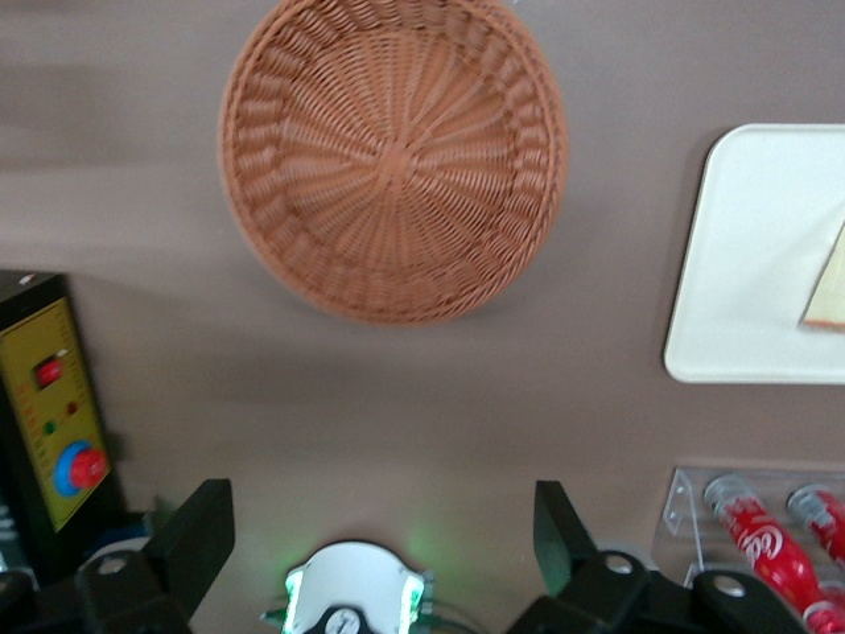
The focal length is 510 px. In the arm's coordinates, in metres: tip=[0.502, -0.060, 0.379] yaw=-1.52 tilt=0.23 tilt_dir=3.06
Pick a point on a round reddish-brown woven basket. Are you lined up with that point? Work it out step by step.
Round reddish-brown woven basket: pixel (394, 128)
Going straight down, the gripper lands at: (422, 234)
Error right in the picture ≈ -0.024 m
Error up in the picture ≈ 0.096 m
Picture right, in the arm's axes = (cos(yaw), sin(yaw)) = (cos(-1.52), sin(-1.52)) = (0.051, -0.999)
Picture up, in the arm's axes = (-sin(yaw), cos(yaw)) = (0.999, 0.051)
Move = error right · picture right + error up · picture up = -0.024 · (0.051, -0.999) + 0.096 · (0.999, 0.051) = (0.095, 0.029) m
New position = tip + move = (0.502, -0.060) + (0.095, 0.029) = (0.597, -0.031) m
Distance to move = √(0.095² + 0.029²) = 0.099 m
Lined up (within 0.02 m)? 0.099 ≥ 0.02, so no
